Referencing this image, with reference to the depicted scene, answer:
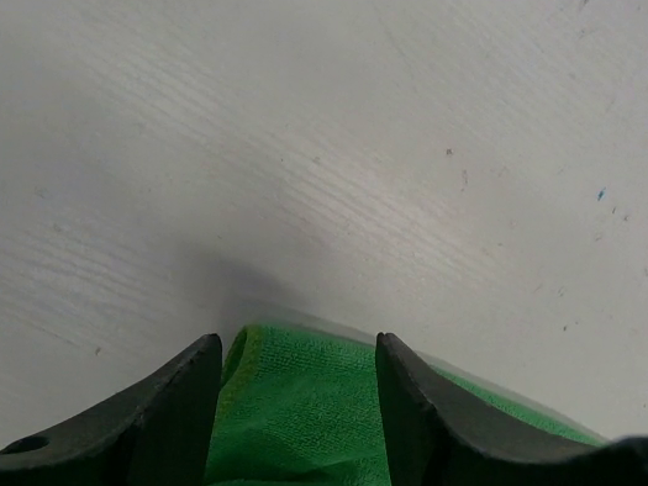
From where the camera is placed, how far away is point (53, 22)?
0.536 feet

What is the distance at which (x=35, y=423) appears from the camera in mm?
178

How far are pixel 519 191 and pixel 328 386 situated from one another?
11.5cm

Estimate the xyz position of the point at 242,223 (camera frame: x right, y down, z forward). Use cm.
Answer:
(-3.1, -0.7, 18.4)

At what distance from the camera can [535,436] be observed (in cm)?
7.3

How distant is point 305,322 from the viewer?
195mm

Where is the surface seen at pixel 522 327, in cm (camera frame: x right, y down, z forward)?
(9.0, 3.8, 21.6)

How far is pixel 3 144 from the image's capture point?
0.16 meters

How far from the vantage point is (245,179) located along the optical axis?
183mm

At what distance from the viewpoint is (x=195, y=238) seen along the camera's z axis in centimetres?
18.2

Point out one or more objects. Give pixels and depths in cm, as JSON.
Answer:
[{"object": "green towel", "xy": [294, 455], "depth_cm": 18.8}]

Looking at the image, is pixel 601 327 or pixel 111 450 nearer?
pixel 111 450

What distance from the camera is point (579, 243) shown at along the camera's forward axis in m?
0.22

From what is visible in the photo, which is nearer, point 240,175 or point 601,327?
point 240,175

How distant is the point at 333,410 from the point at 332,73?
0.433 ft

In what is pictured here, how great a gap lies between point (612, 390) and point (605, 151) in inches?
4.58

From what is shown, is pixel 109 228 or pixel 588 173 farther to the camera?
pixel 588 173

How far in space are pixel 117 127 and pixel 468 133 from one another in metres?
0.14
